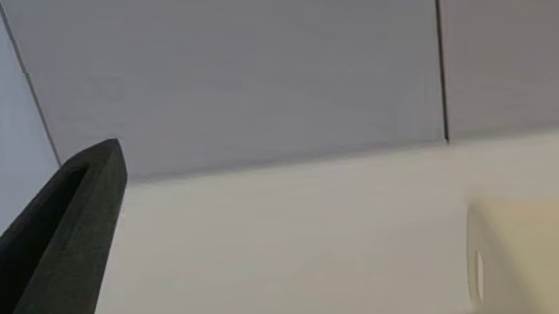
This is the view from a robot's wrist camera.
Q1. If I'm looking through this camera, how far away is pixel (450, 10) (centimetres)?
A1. 61.6

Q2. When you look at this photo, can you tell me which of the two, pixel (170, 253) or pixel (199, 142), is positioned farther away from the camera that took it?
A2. pixel (199, 142)

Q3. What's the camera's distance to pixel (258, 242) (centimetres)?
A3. 58.7

